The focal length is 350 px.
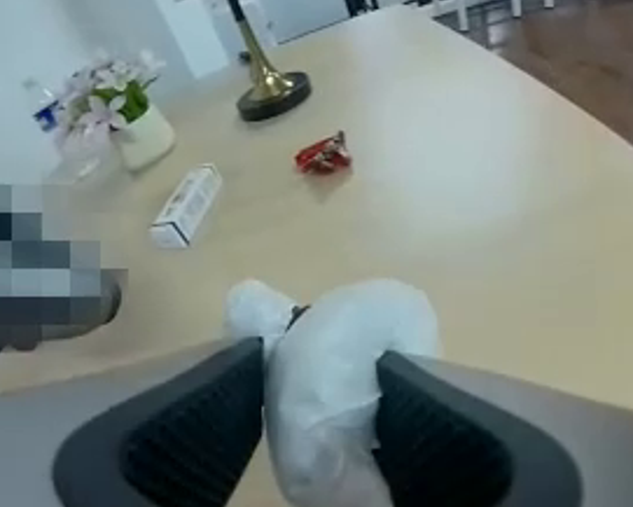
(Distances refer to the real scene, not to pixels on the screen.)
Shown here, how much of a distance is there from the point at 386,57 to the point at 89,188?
1.954 feet

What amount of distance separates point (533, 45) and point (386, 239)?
2.422 meters

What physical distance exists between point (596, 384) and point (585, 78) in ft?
6.599

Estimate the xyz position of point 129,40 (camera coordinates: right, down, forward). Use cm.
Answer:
(-71.5, -75.9, 106.7)

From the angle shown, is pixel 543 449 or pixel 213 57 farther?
pixel 213 57

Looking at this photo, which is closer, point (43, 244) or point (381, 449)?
point (381, 449)

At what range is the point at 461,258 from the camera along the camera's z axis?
0.761 feet

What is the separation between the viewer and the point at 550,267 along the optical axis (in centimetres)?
20.1

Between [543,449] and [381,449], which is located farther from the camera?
[381,449]

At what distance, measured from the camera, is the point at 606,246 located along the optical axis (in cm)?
19.1

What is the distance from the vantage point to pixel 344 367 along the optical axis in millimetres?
104

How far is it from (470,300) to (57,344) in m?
0.377

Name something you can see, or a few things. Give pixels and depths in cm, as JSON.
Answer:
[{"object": "crumpled white paper wad", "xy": [330, 384], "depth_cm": 10.2}]

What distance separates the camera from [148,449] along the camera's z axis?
6.7 cm

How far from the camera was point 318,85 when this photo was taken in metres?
0.535

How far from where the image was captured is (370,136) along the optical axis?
374 mm

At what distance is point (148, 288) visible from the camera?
1.092 ft

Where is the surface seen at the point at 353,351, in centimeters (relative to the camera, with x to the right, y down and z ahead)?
(1.1, 2.9, 10.5)
